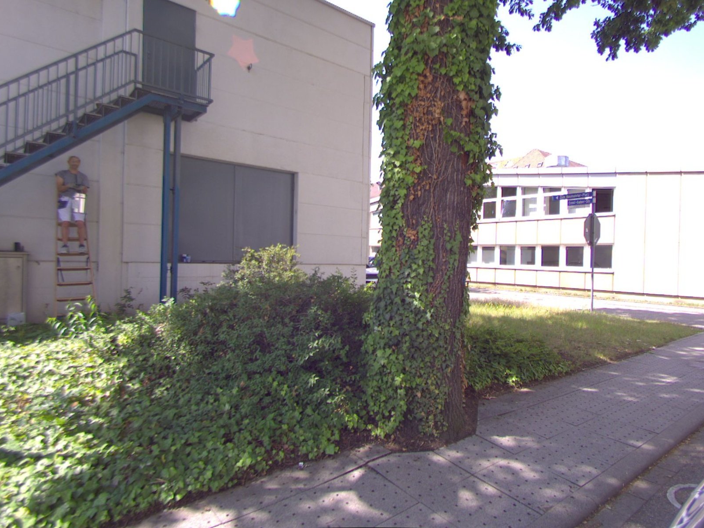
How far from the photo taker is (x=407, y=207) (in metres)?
3.60

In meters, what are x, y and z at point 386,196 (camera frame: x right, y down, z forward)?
(0.31, -0.56, 3.75)

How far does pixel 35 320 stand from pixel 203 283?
2.93 metres

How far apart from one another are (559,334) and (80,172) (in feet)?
30.1

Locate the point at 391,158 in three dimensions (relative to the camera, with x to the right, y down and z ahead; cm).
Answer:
(34, -87, 370)

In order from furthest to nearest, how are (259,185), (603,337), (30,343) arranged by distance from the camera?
1. (259,185)
2. (603,337)
3. (30,343)

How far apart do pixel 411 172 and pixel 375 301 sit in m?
1.08

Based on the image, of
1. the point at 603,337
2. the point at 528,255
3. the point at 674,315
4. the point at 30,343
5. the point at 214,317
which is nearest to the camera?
the point at 214,317

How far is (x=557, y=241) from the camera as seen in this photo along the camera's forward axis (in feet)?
70.1

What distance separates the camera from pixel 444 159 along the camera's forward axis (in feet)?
11.6

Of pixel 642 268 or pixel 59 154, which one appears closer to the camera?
pixel 59 154

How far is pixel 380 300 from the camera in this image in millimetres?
3686

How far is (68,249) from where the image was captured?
26.3 feet

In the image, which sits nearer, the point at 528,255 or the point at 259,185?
the point at 259,185

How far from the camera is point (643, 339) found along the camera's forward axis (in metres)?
7.99

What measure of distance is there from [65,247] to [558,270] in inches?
789

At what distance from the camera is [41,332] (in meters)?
6.05

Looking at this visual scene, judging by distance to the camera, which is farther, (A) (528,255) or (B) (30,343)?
(A) (528,255)

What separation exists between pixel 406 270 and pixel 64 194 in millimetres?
7217

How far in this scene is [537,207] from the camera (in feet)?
73.7

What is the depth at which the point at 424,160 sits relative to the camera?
3.58 meters

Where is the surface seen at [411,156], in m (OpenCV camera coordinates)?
(0.49, -0.85, 3.57)

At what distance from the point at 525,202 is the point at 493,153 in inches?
823
